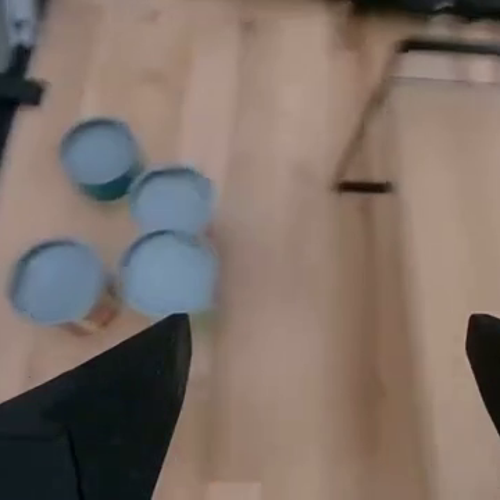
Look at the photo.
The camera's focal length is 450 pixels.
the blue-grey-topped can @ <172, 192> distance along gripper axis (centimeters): 25.0
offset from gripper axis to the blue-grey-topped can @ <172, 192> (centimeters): left by 10.7, down by 2.4
